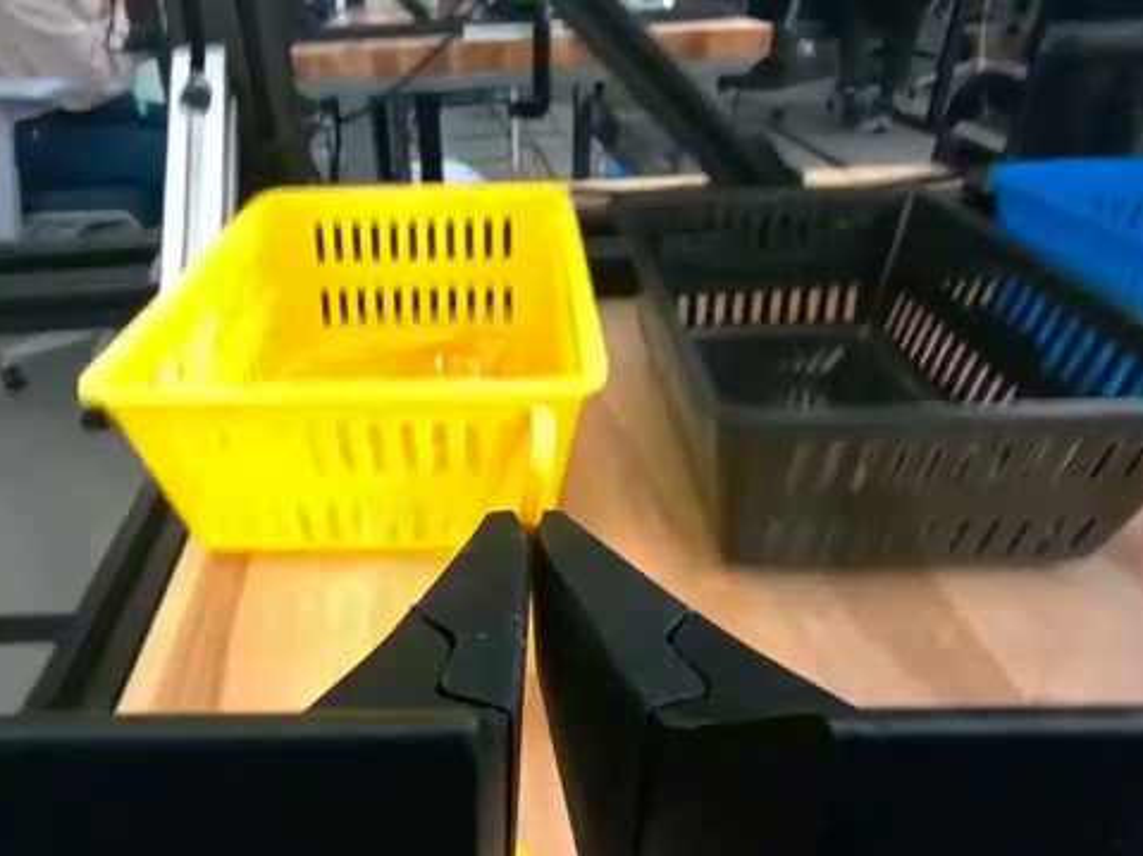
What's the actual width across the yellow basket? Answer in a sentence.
The breadth of the yellow basket is about 114 millimetres.
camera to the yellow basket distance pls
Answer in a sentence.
Looking through the camera, the yellow basket is about 162 millimetres away.
